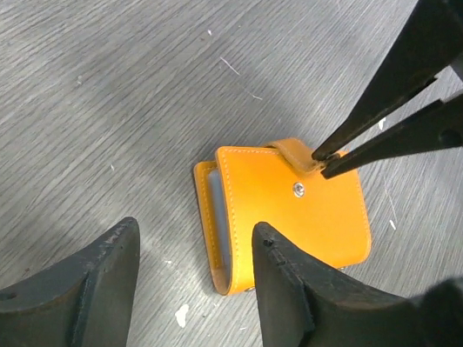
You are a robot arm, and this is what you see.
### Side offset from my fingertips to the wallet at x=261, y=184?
My estimate is 3.5 centimetres to the right.

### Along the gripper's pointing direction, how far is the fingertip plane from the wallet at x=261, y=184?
4.8 centimetres more.

